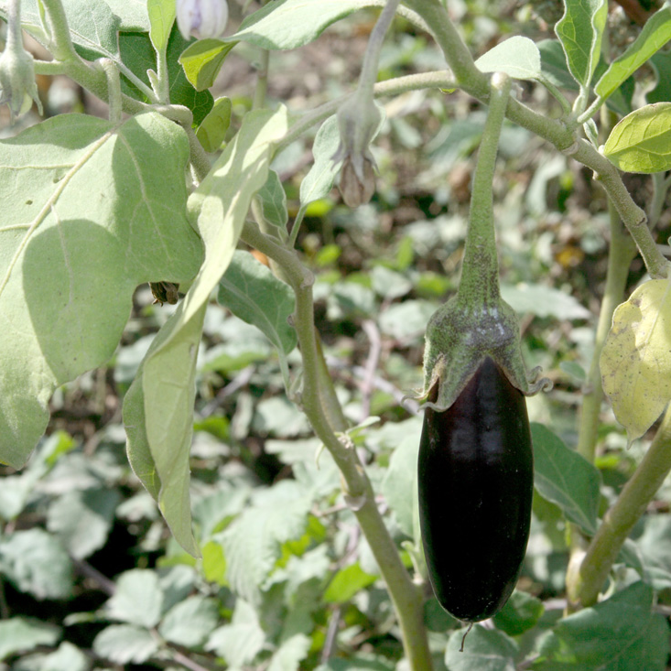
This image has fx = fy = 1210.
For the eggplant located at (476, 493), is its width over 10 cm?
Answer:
No
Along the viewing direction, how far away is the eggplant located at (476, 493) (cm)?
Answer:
Around 51.2 cm
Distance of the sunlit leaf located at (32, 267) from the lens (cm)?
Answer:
Around 48.4 cm
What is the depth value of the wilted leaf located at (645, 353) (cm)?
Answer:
Around 52.1 cm
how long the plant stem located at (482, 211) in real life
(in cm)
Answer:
Around 9.2 cm
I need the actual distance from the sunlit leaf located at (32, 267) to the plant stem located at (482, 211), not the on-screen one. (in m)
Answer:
Around 0.180 m
